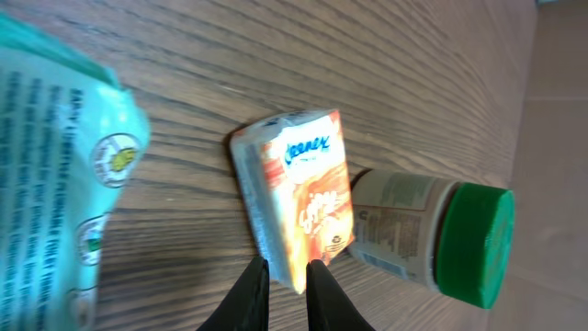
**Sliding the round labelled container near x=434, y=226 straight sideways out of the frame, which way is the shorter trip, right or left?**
right

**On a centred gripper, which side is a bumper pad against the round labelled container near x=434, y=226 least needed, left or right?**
left

